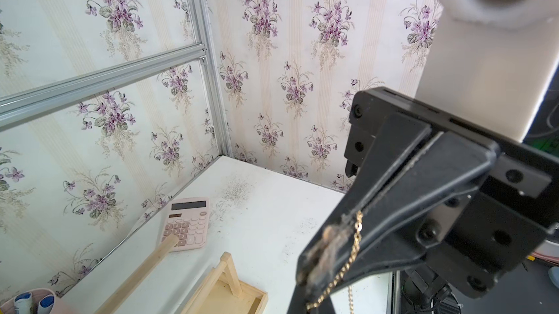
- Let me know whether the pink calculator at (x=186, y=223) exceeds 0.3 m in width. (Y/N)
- N
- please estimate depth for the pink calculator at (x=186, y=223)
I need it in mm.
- 639 mm
